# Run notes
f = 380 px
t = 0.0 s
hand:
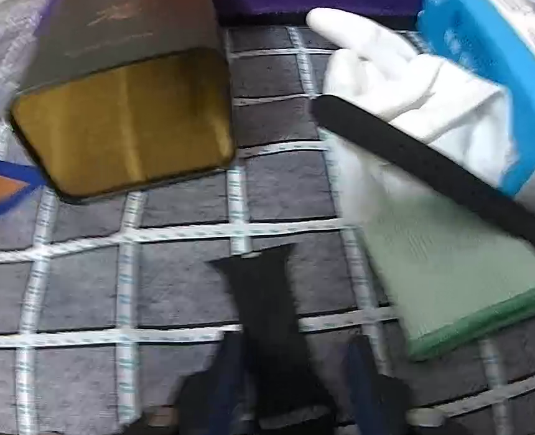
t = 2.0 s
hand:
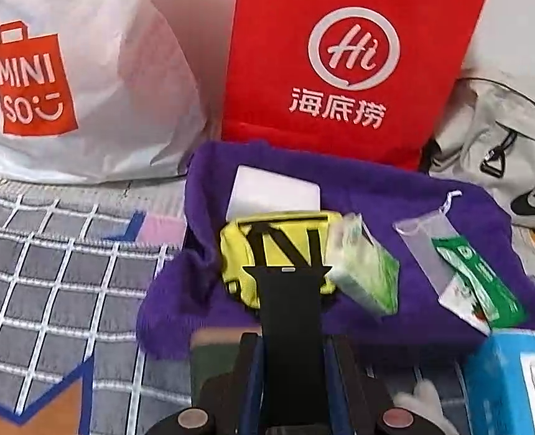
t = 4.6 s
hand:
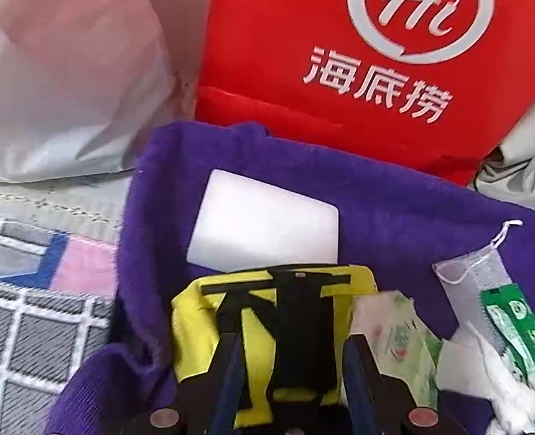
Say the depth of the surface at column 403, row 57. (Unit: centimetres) 20.7cm.
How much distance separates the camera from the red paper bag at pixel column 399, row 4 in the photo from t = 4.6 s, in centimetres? 18.1cm.
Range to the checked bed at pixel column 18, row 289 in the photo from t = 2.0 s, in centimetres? 26.6cm.
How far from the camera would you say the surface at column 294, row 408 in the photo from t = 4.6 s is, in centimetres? 16.9cm.
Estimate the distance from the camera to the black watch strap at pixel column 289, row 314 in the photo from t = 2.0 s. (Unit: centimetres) 12.8cm.
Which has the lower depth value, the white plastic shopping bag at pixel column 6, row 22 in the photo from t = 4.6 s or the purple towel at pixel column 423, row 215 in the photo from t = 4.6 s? The white plastic shopping bag.
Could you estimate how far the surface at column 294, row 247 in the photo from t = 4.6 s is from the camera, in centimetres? 20.2cm.
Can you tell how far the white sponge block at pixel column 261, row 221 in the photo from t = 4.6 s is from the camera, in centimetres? 20.6cm.
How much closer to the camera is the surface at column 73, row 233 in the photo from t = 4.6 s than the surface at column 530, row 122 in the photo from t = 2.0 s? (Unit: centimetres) 15.4cm.
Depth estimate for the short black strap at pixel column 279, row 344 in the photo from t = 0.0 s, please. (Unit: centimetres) 12.2cm.
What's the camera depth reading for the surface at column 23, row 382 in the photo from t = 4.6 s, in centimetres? 15.5cm.
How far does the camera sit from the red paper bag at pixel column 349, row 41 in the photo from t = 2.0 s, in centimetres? 32.2cm.
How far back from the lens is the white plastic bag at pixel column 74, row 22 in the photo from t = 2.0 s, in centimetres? 22.3cm.
